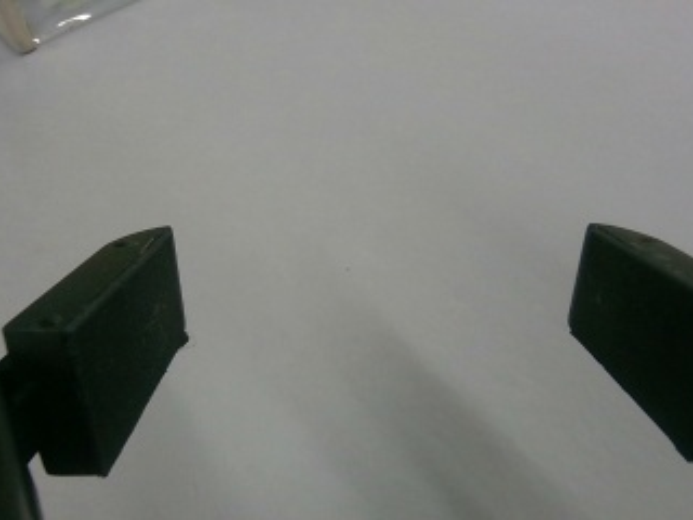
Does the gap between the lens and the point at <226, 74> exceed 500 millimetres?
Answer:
Nope.
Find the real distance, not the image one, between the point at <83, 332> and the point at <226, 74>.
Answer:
~225 millimetres.
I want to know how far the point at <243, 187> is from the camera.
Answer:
~208 millimetres.
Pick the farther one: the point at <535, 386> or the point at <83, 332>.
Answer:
The point at <535, 386>.
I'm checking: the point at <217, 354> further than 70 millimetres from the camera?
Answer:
Yep.
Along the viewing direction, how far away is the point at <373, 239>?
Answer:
~186 millimetres.
